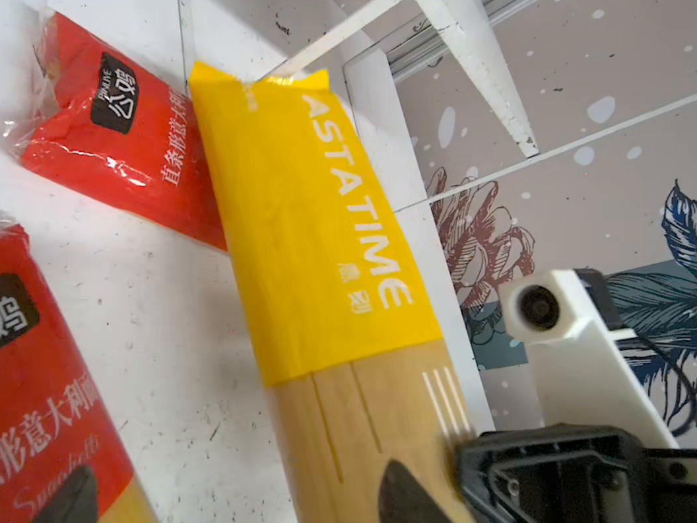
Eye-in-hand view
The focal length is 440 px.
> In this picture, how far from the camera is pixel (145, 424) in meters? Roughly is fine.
0.20 m.
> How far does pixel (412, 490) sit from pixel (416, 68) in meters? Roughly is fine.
0.84 m.
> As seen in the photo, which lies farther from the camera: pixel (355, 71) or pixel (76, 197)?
Pixel (355, 71).
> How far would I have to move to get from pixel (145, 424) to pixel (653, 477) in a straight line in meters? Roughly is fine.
0.21 m.
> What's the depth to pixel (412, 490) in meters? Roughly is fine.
0.09 m.
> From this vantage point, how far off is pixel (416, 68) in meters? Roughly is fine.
0.84 m.
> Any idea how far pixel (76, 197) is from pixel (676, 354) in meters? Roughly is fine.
0.69 m.
